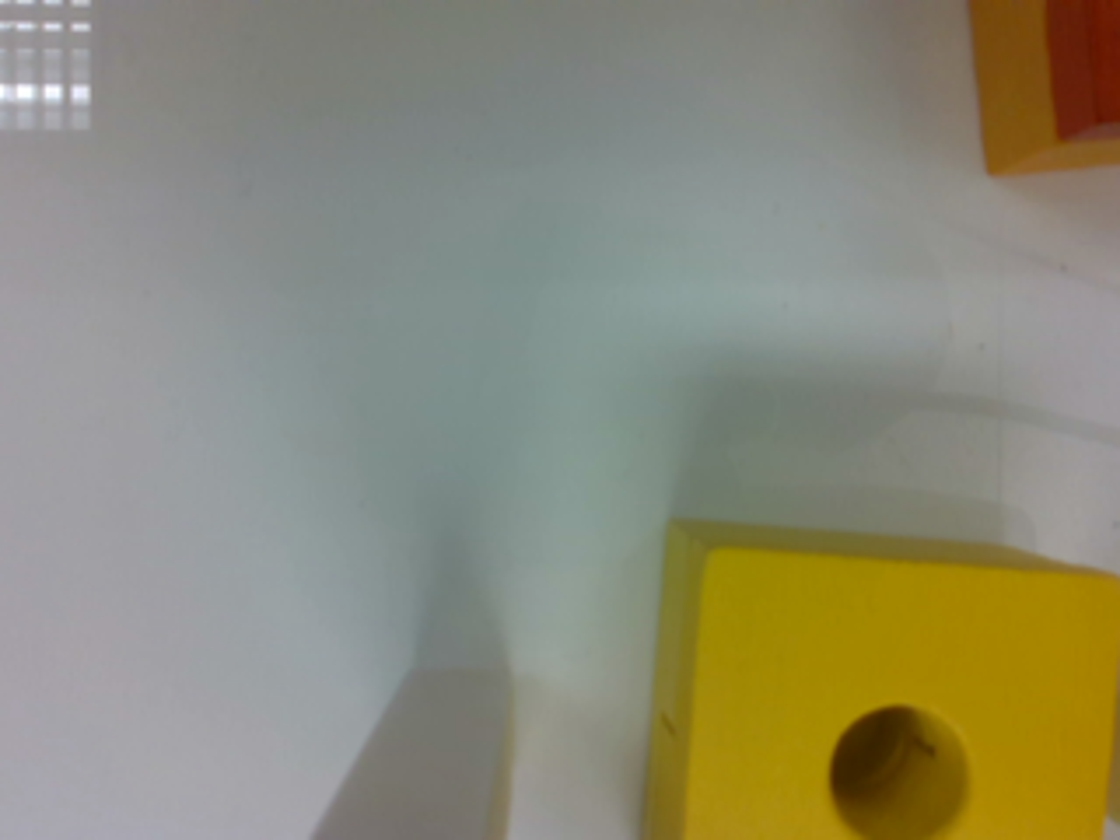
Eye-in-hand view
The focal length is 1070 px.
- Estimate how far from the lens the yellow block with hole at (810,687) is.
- 4.9 in
